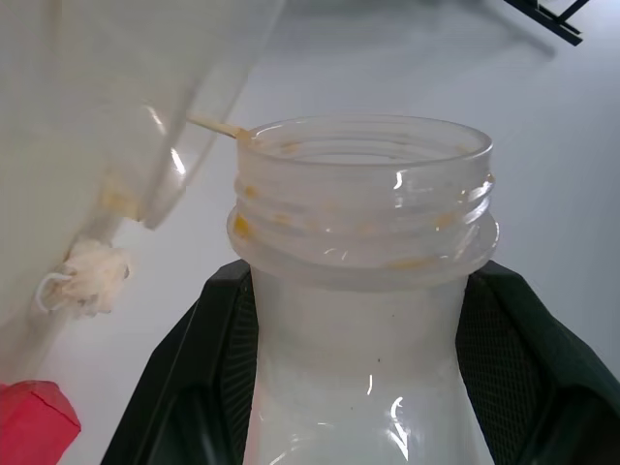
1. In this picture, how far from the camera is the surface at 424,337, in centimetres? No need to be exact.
around 8 cm
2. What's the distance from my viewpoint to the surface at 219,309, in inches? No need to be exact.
around 3 in
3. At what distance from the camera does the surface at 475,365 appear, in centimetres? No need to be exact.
around 8 cm
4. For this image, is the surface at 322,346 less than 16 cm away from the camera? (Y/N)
Y
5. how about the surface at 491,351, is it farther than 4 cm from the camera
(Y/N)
Y
